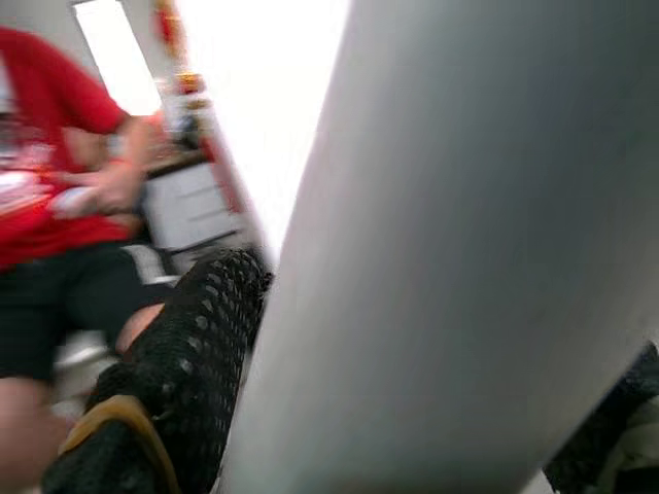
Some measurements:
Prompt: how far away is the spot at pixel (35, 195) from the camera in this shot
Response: around 34 in

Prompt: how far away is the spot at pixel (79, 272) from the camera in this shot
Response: around 34 in

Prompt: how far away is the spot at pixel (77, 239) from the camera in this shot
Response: around 36 in

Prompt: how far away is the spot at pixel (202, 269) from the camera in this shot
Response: around 3 in

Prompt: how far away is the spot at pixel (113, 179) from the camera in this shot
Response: around 35 in

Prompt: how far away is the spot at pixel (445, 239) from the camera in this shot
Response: around 2 in

